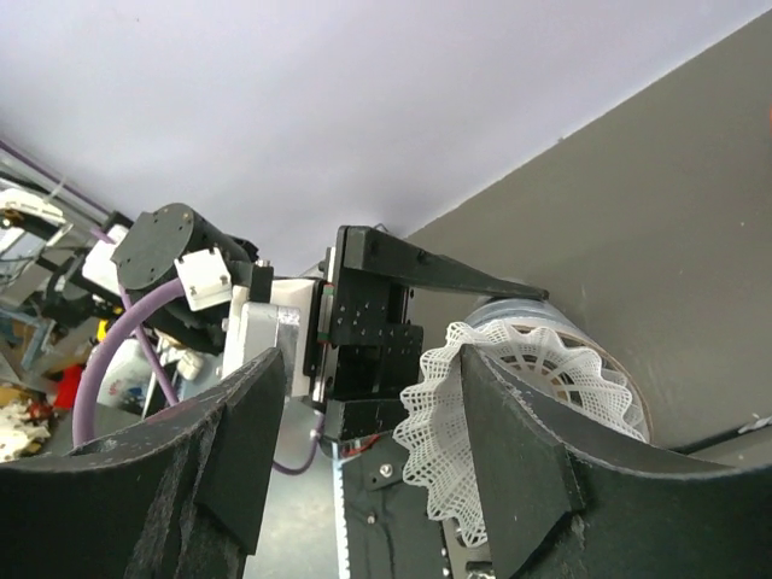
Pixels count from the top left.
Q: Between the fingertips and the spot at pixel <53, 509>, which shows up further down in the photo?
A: the spot at pixel <53, 509>
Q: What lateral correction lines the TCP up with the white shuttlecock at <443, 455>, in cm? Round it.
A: 2 centimeters to the right
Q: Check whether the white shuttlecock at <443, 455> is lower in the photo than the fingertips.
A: yes
